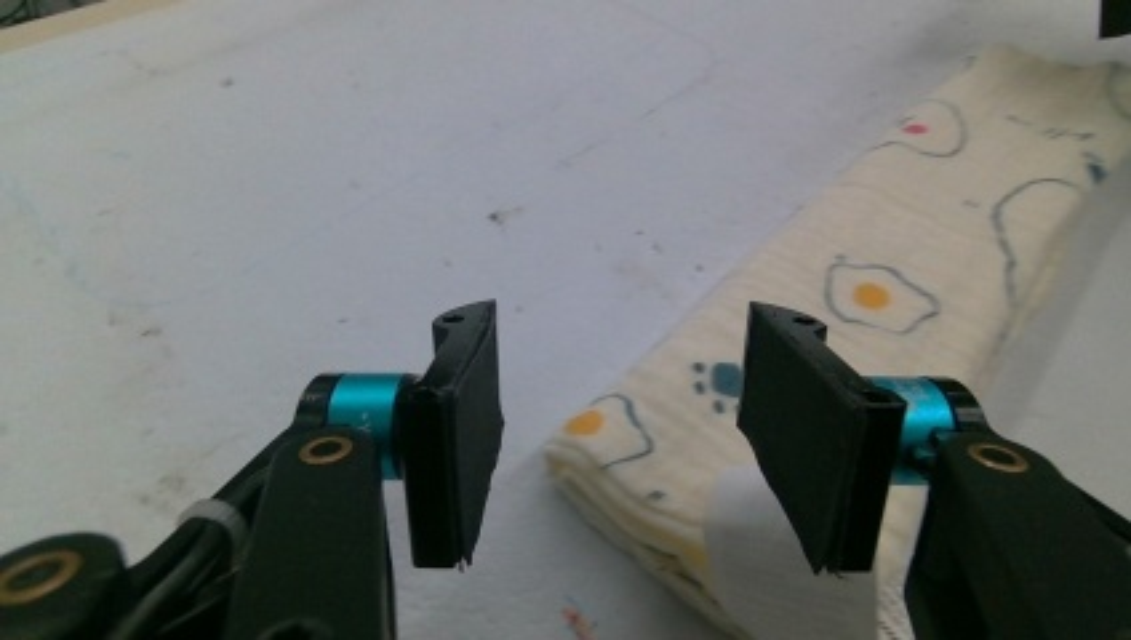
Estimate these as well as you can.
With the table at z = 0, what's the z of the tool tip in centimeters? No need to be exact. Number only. 5
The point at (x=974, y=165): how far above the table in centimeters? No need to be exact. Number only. 2
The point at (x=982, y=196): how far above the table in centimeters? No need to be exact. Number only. 2
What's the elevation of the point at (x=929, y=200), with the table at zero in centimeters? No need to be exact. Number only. 2
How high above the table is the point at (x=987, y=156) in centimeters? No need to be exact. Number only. 2
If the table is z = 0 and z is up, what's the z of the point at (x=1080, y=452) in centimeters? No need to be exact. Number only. 0
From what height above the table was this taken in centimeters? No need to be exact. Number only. 14
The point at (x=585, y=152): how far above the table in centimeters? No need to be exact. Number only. 0
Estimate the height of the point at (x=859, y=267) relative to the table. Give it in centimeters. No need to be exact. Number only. 2
